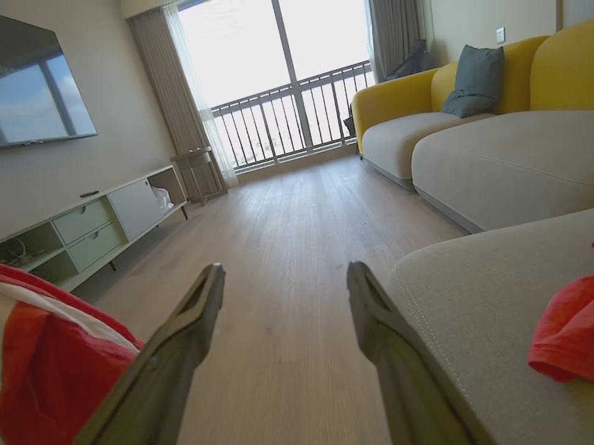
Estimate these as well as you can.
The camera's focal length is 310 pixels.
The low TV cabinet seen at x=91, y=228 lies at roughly 1.53 m from the camera.
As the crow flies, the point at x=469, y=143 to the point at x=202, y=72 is 3.04 m.
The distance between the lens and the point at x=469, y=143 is 1.06 m.
